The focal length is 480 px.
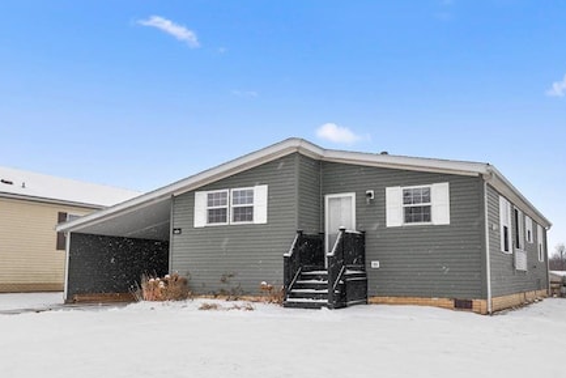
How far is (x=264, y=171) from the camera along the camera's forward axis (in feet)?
42.8

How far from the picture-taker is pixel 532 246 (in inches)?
705

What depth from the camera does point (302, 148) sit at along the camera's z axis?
40.3 feet

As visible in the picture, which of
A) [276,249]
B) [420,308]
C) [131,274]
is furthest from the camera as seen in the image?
[131,274]

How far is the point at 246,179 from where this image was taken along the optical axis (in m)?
13.3

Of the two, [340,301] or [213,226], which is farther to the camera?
[213,226]

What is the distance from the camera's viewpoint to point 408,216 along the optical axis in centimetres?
1172

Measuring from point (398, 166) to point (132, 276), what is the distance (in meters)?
11.0

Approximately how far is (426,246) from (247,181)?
16.7 ft

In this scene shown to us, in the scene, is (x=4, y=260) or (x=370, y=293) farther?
(x=4, y=260)

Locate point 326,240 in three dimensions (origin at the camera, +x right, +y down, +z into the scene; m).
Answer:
(1.18, 1.38, 12.89)

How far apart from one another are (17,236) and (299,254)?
42.0 ft

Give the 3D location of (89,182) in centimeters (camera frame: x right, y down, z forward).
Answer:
(-1015, -32, 2573)

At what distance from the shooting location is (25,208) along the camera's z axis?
19263 millimetres

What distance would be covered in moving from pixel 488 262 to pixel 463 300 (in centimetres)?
104

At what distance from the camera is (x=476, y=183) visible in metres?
10.9

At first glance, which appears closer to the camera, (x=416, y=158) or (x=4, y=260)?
(x=416, y=158)

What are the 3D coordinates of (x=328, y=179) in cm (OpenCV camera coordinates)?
(126, -25, 1303)

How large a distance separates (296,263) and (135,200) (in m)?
5.78

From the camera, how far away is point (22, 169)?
2316cm

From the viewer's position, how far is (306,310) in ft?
33.6

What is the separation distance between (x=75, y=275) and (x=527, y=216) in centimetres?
1597

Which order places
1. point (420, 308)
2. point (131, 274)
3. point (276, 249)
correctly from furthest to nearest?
point (131, 274) → point (276, 249) → point (420, 308)
